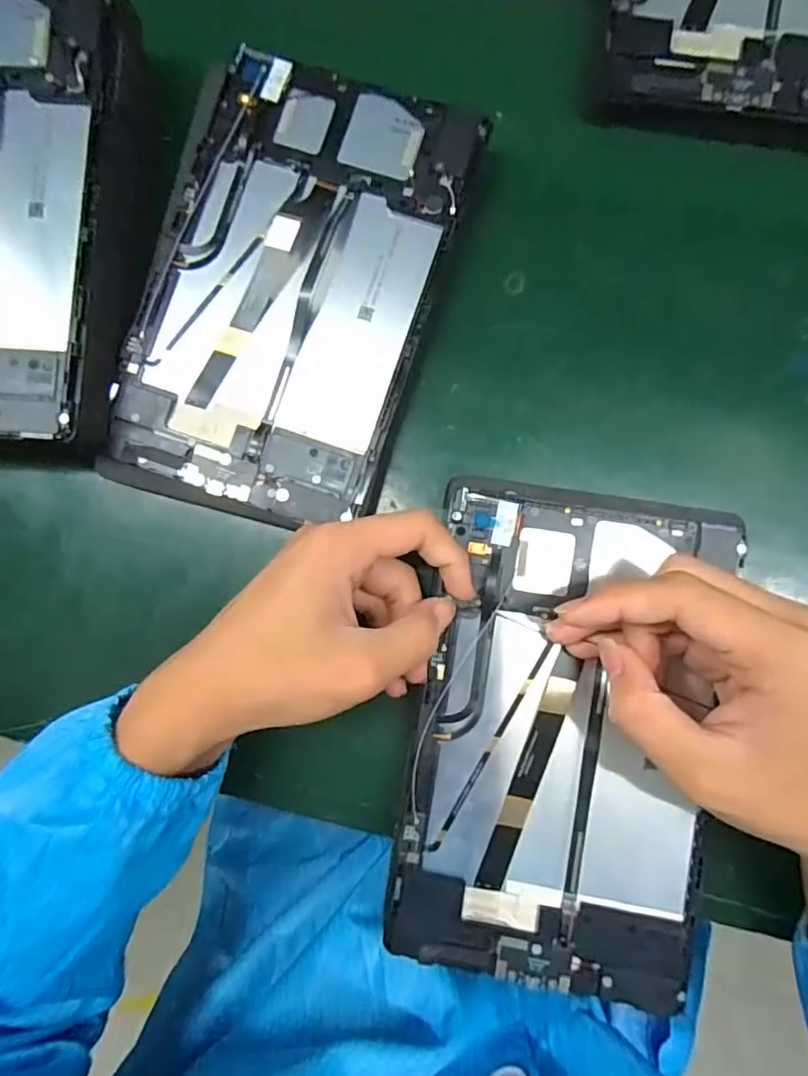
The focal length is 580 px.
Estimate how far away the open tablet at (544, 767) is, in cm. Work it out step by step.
Endpoints: (602, 495), (530, 987)
True span ≈ 25.4 cm
Apparent span = √((602 - 530)² + (987 - 495)²) = 497 px
Distance = focal length × true span / apparent span = 580 × 25.4 / 497 = 29.6 cm
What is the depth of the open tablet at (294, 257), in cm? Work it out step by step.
Endpoints: (353, 79), (221, 511)
True span ≈ 24.5 cm
Apparent span = √((353 - 221)² + (511 - 79)²) = 452 px
Distance = focal length × true span / apparent span = 580 × 24.5 / 452 = 31.4 cm
